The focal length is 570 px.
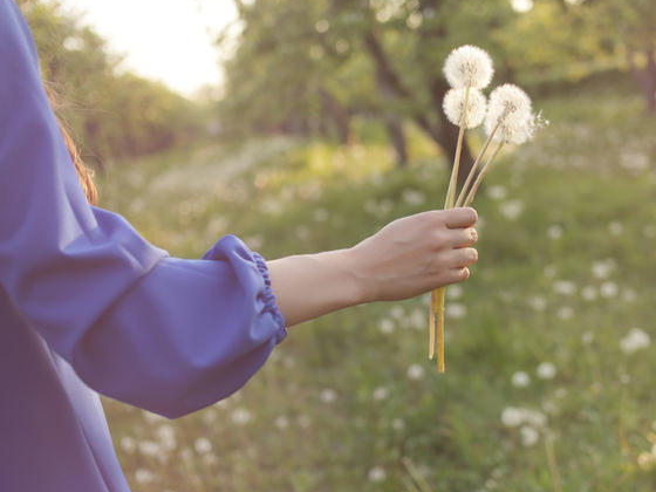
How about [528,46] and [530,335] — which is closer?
[530,335]

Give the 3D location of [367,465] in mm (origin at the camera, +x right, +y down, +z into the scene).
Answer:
(202, 1136, 2984)

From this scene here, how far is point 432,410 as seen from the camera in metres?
3.10

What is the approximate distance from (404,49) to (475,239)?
291 inches

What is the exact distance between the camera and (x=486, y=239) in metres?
5.37

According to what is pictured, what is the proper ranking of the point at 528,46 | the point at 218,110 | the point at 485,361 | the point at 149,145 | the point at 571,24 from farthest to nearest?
the point at 149,145, the point at 528,46, the point at 218,110, the point at 571,24, the point at 485,361

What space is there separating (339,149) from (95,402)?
12.4 meters

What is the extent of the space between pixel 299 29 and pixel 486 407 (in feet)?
16.5

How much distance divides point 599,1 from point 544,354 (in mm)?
3392

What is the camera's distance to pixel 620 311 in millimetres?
3973

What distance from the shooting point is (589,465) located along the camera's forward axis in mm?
2395

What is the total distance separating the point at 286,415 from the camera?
143 inches

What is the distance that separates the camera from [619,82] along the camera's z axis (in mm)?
21458

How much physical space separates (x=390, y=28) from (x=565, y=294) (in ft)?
10.1

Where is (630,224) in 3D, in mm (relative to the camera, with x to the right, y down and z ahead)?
(2807, -202, 5388)

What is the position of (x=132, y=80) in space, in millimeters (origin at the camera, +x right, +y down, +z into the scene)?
(-6600, -5608, 19137)

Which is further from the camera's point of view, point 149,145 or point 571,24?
point 149,145

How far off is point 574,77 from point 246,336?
2552cm

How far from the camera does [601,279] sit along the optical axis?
4571mm

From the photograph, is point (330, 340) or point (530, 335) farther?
point (330, 340)

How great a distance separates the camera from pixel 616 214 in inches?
223

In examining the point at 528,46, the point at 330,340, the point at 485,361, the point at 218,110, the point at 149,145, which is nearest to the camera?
the point at 485,361

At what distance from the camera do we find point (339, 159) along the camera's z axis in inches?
443
